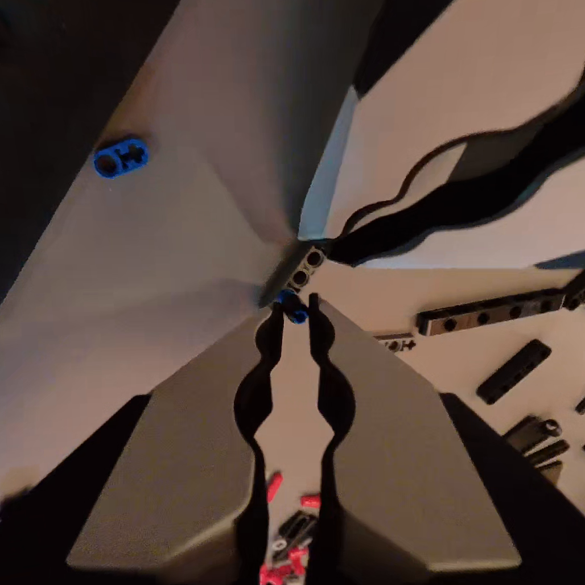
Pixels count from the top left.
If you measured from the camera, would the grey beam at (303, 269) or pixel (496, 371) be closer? the grey beam at (303, 269)
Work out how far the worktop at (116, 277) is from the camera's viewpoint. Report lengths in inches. about 5.9 inches
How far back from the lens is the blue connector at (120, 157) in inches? about 5.2 inches
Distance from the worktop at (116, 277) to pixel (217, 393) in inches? about 2.9 inches
